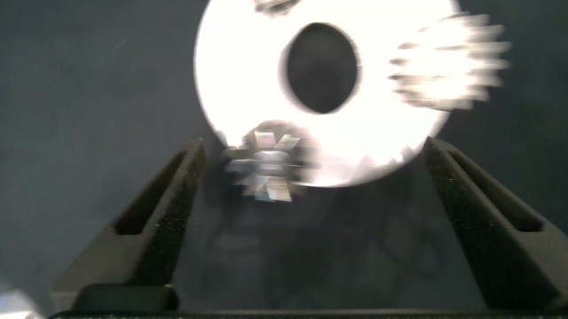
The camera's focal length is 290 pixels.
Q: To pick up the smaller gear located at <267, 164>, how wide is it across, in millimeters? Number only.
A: 42
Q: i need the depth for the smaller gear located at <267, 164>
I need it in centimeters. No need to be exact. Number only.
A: 16
